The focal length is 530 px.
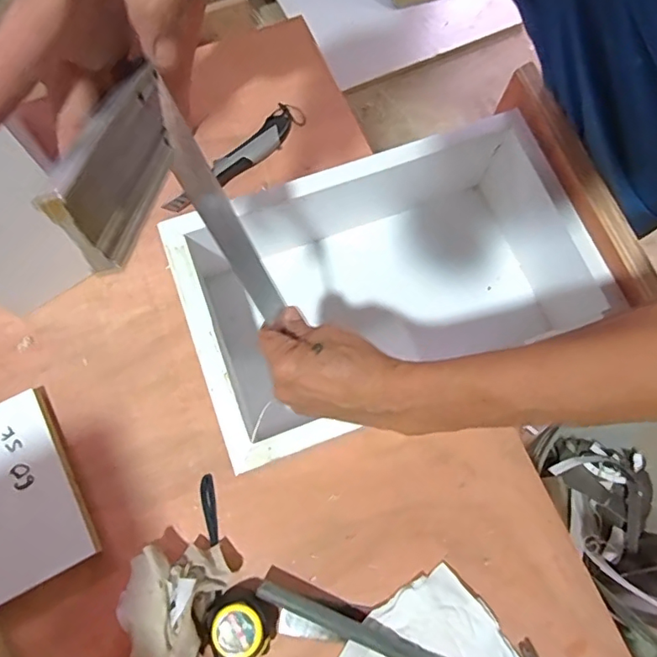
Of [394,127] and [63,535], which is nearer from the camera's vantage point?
[63,535]

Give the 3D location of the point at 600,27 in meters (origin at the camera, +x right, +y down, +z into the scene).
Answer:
(0.212, -0.234, 0.409)

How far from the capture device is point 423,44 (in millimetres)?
1334

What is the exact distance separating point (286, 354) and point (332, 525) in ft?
0.93

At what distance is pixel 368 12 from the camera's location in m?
1.33

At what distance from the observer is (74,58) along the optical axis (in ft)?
0.80

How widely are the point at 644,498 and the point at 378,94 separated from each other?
3.380 feet

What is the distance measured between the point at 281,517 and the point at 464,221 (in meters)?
0.43

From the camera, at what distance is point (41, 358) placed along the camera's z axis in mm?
622

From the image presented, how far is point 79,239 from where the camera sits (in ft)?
0.74

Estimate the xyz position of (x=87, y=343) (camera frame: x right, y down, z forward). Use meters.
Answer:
(-0.289, 0.018, 0.632)

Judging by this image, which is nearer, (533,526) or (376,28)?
(533,526)

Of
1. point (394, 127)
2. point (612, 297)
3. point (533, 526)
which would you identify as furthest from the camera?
point (394, 127)

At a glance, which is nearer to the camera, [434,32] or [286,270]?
[286,270]

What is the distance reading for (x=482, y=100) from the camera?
1.29 metres

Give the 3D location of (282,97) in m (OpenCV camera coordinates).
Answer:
(-0.065, -0.330, 0.750)

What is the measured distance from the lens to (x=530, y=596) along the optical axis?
1.869 feet

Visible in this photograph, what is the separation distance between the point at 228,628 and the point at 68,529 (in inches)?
7.92

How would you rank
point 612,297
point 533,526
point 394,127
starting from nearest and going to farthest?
point 612,297 < point 533,526 < point 394,127

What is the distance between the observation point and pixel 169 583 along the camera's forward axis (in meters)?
0.52

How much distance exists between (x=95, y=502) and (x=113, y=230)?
439mm

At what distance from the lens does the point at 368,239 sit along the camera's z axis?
2.217ft

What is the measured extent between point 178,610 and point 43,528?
0.18m
